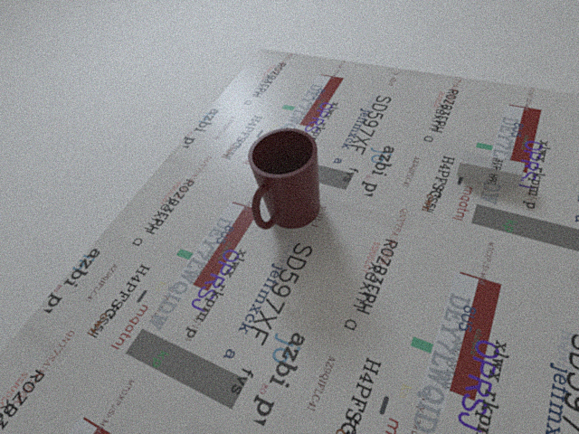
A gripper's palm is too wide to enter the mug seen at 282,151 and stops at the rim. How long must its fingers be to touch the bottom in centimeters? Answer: about 9.8 centimetres
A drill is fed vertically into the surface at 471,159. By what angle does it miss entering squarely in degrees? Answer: about 1 degree
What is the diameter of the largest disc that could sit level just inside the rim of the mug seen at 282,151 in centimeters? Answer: about 7.3 centimetres
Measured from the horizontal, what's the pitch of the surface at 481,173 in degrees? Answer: about 90 degrees
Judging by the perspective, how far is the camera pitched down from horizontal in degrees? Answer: about 52 degrees
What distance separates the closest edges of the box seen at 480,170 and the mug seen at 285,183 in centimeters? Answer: about 18.5 centimetres
